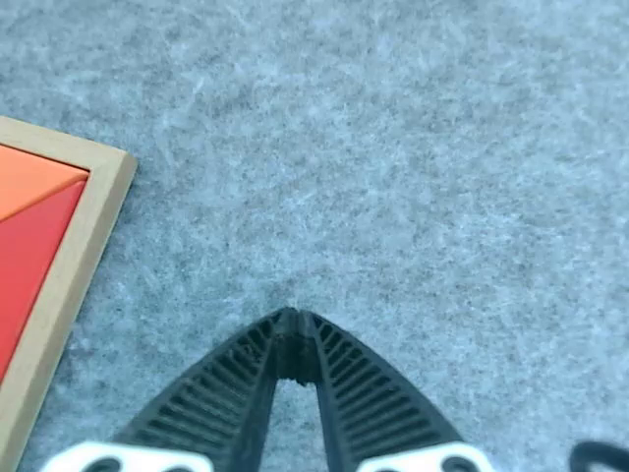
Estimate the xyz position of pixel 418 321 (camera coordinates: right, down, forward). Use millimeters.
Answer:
(28, 26, 135)

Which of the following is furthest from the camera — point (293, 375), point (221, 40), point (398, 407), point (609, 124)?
point (221, 40)

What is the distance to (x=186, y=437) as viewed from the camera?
0.08 metres

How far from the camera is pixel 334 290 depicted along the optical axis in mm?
139

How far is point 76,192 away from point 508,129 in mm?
143

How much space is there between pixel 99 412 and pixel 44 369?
22mm

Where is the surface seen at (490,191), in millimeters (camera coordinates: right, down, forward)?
(52, -14, 140)

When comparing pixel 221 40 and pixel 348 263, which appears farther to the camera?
pixel 221 40

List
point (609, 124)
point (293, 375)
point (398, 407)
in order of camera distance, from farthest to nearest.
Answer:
point (609, 124) → point (293, 375) → point (398, 407)

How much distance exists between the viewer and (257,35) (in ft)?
0.53

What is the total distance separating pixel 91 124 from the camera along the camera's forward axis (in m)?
0.16

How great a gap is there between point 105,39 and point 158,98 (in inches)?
1.37

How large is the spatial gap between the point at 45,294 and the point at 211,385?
8.1cm

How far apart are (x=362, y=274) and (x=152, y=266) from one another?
0.07 metres

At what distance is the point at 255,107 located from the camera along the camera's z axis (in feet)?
0.51

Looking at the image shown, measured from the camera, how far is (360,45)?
15.5 centimetres

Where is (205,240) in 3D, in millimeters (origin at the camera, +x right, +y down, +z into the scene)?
(-40, 1, 147)

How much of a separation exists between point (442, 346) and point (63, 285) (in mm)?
120

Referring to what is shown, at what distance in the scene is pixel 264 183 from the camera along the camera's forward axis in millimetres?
149

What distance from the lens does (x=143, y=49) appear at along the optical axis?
166mm

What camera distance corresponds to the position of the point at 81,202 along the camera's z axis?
0.480 ft

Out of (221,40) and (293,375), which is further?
(221,40)

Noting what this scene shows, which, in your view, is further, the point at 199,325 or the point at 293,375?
the point at 199,325
